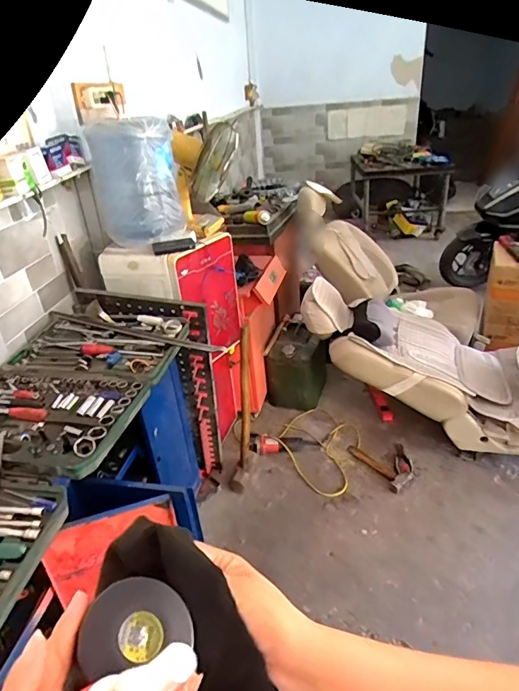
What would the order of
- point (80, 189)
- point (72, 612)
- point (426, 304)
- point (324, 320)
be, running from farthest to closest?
point (426, 304), point (324, 320), point (80, 189), point (72, 612)

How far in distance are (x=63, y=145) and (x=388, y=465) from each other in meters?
1.69

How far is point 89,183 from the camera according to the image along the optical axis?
1.69m

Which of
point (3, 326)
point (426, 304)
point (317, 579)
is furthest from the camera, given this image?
point (426, 304)

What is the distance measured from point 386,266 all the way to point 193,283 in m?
1.54

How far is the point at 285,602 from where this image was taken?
0.32 metres

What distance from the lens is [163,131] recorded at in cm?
154.8

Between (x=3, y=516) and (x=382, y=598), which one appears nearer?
(x=3, y=516)

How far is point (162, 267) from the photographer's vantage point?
5.211 feet

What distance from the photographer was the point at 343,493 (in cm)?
176.1

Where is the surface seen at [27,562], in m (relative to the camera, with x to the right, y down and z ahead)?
(-0.381, 0.355, 0.741)

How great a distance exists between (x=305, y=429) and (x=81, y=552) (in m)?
1.30

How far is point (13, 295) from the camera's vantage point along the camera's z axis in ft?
4.47

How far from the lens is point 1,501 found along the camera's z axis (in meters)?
0.84

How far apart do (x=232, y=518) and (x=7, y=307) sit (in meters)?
1.08

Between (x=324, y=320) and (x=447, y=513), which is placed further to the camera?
(x=324, y=320)

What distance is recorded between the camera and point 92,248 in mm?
1810

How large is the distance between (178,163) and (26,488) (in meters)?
1.62

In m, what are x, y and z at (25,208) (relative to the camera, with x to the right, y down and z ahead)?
(-0.710, -0.414, 1.369)

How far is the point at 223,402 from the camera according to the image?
2124mm

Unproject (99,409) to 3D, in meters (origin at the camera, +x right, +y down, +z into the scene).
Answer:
(-0.383, 0.153, 1.081)

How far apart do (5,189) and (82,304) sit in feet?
1.33
